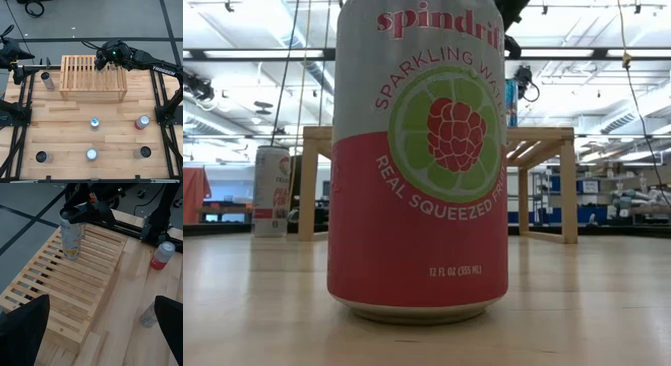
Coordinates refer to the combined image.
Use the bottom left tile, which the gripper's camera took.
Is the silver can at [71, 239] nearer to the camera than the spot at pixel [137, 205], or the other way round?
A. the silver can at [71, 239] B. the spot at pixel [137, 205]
A
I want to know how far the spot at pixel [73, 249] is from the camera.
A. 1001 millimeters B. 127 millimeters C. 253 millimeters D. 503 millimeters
D
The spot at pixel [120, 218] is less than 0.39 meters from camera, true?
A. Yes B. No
B
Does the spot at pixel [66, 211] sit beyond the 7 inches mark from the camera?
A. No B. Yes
B
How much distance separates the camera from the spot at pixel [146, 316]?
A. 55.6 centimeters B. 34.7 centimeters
A
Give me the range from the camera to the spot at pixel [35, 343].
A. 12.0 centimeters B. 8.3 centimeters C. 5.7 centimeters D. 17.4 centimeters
B
